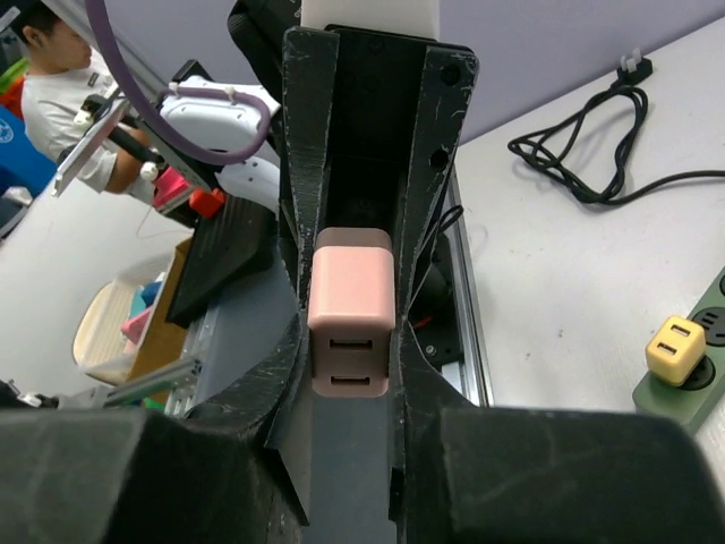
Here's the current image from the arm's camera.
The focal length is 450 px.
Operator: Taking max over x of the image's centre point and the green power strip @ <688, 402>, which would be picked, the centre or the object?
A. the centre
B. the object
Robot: B.
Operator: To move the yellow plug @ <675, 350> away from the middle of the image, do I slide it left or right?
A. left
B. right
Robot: B.
